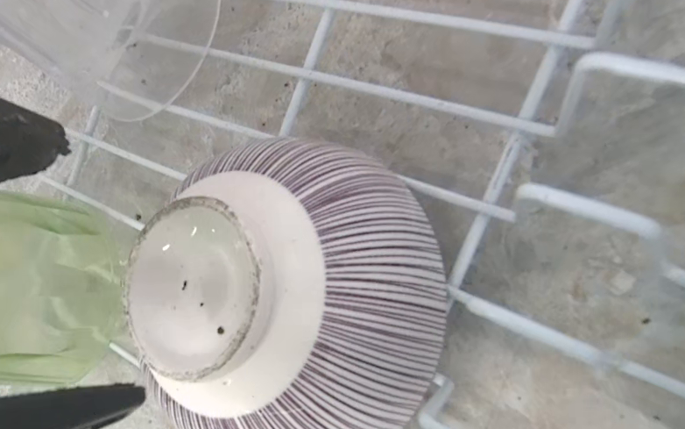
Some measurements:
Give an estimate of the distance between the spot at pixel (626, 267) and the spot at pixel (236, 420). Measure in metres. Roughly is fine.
The distance is about 0.13 metres.
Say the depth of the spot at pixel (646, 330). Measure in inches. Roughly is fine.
Around 8 inches.
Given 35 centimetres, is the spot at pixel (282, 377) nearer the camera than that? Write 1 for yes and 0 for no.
1
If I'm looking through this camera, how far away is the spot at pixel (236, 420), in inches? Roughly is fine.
The depth is 6 inches.
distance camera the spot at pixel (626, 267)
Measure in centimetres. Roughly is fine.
Close to 20 centimetres.
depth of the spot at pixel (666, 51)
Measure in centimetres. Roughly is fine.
21 centimetres or so.
